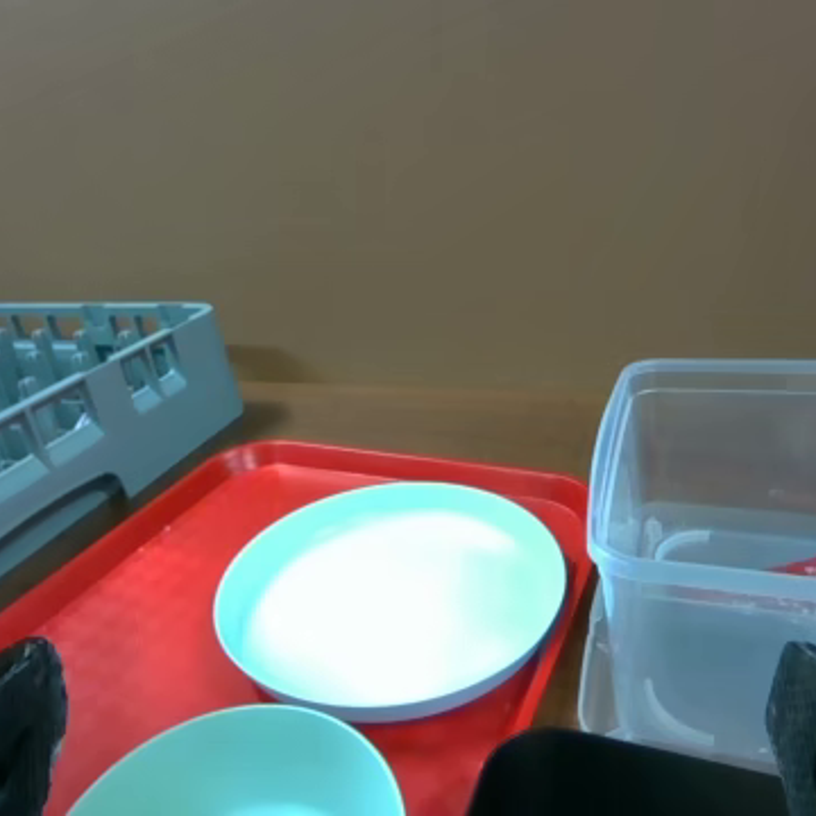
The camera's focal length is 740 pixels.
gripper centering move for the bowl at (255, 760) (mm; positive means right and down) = (-62, 167)
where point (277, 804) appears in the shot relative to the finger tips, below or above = below
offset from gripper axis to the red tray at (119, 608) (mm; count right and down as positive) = (-173, 210)
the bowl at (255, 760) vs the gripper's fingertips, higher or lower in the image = lower
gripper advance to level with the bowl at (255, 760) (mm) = 124
